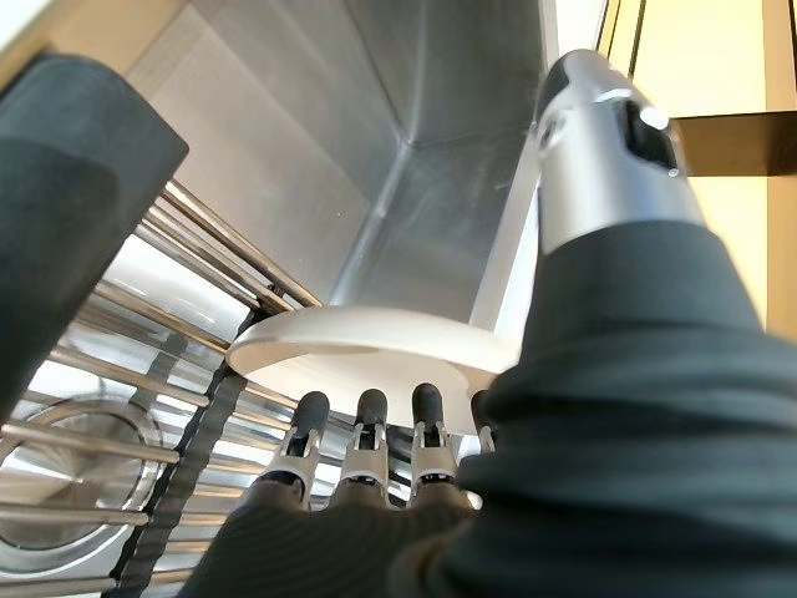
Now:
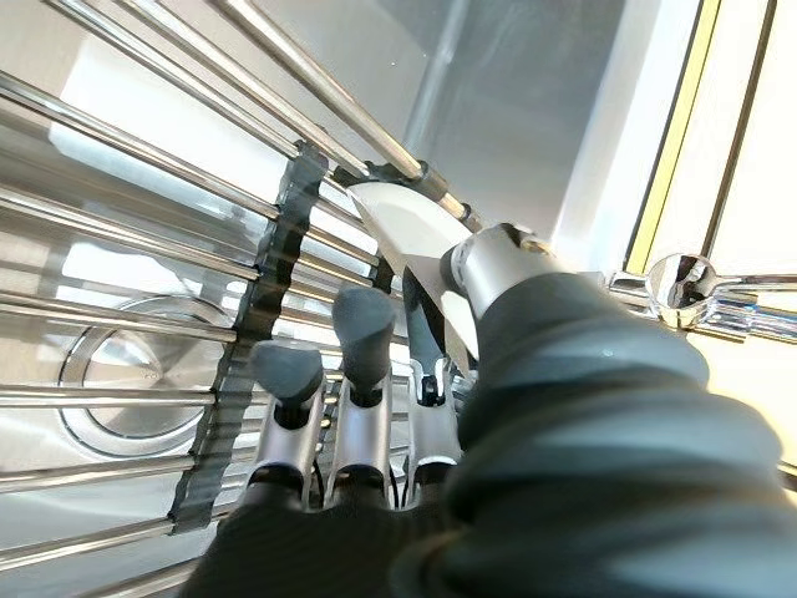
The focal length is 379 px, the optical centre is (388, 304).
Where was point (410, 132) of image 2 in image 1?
[346, 268]
